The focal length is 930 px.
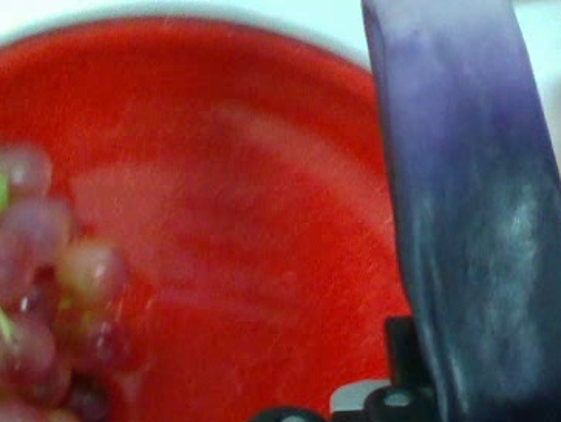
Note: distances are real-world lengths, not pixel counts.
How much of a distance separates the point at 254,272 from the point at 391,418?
177mm

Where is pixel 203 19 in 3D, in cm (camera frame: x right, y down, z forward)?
(-2.3, -5.8, 28.9)

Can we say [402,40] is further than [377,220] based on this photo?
No

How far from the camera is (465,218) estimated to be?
0.523 ft

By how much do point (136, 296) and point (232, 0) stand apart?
0.349 ft

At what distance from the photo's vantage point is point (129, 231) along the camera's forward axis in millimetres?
316

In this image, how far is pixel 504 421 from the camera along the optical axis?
5.97 inches

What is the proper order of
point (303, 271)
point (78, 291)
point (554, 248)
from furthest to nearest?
1. point (303, 271)
2. point (78, 291)
3. point (554, 248)

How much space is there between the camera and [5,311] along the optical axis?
0.821ft

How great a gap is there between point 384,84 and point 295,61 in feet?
0.400

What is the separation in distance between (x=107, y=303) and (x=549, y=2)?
182 mm

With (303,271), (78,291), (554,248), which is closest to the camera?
(554,248)

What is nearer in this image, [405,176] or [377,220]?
[405,176]

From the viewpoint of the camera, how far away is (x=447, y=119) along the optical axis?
0.535ft

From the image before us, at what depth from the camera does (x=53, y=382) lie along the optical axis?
26.2 centimetres

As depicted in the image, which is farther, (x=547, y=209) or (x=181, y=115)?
(x=181, y=115)

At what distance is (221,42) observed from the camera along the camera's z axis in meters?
0.289

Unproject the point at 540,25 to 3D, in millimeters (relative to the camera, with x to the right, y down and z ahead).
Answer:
(90, -64, 324)

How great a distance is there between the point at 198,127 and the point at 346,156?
0.162 feet

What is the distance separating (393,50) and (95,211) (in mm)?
171

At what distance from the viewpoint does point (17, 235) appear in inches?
10.30

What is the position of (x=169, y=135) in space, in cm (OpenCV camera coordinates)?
(-3.6, -2.5, 31.1)

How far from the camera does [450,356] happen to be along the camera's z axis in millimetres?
155
